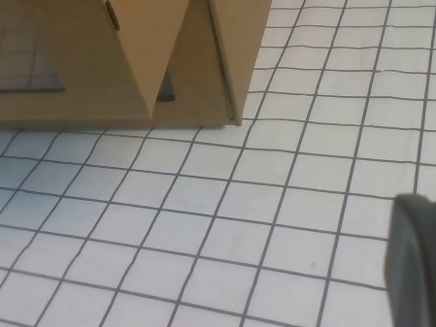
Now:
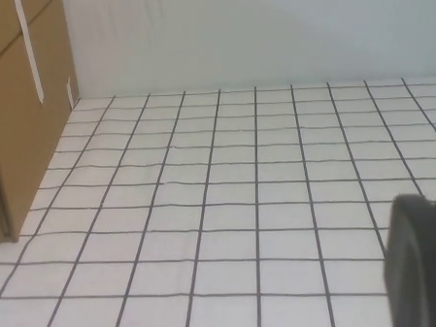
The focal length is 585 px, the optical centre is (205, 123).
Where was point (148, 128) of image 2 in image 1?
[361, 1]
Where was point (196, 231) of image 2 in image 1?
[417, 130]
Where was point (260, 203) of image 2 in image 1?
out of view
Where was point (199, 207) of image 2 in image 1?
[420, 101]
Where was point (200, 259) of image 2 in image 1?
[422, 162]
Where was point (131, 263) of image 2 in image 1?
[350, 159]
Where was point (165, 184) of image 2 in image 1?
[382, 72]
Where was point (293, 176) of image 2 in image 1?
out of view
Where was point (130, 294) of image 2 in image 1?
[351, 192]
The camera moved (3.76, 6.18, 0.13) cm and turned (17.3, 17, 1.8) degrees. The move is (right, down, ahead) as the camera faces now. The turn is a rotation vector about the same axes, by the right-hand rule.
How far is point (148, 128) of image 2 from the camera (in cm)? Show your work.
Same point in image 1: (361, 1)
Lens distortion: small
With the camera's turn undone = (361, 1) rotated by (-17.3, -17, -1.8) degrees = (181, 180)
Parallax in y = 180 - 128 = 52 px
Pixels from centre = 180 - 123 = 57 px
Depth = (focal length * move down - pixels from centre * move ahead) / parallax = (585 * 6.18 - 57 * 0.13) / 52 = (3615.3 - 7.41) / 52 = 3607.89 / 52 = 69.4 cm
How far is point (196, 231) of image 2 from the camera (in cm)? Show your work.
Same point in image 1: (417, 130)
Lens distortion: small
With the camera's turn undone = (417, 130) rotated by (-17.3, -17, -1.8) degrees = (242, 304)
Parallax in y = 304 - 231 = 73 px
Pixels from centre = 304 - 123 = 181 px
Depth = (focal length * move down - pixels from centre * move ahead) / parallax = (585 * 6.18 - 181 * 0.13) / 73 = (3615.3 - 23.53) / 73 = 3591.77 / 73 = 49.2 cm
